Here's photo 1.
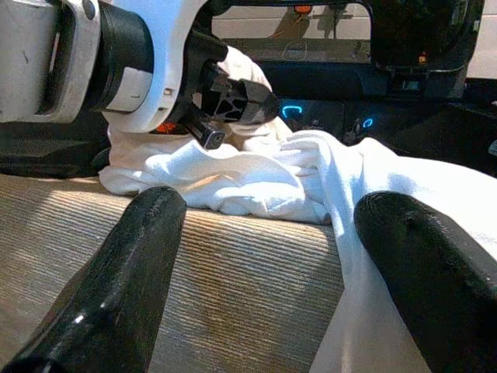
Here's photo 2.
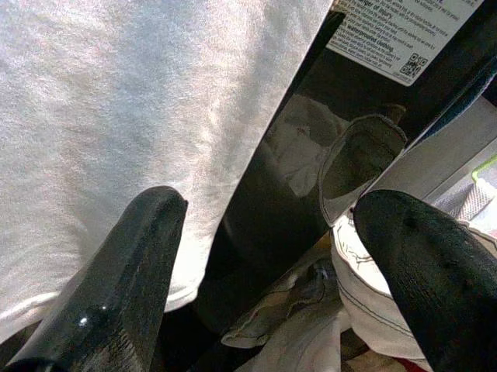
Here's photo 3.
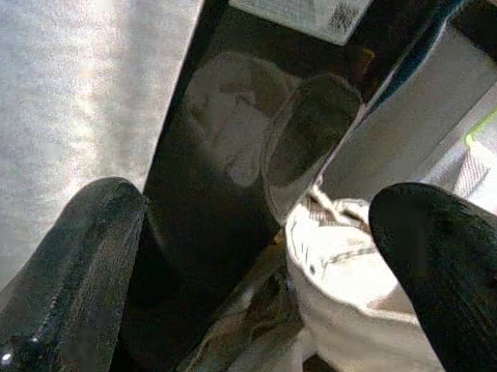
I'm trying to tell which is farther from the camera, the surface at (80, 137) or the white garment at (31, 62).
The surface at (80, 137).

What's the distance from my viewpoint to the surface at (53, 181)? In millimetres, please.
Roughly 164 millimeters.

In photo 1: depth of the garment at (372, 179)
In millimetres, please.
Roughly 108 millimeters.

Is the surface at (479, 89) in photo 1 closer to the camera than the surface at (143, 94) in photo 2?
No.

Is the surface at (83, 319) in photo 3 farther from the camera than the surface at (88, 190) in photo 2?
No.

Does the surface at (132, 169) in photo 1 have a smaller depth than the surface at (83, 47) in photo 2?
No.

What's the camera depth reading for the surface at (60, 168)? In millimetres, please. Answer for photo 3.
Roughly 161 millimeters.

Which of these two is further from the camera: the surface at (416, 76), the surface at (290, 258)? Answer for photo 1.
The surface at (416, 76).

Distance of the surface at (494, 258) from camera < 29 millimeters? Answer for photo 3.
No.

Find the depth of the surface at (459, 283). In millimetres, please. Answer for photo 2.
Roughly 62 millimeters.

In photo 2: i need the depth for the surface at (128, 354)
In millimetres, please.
Roughly 60 millimeters.

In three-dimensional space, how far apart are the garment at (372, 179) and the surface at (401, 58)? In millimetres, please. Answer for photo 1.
Roughly 381 millimeters.

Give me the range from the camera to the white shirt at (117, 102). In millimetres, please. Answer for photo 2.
Roughly 134 millimeters.

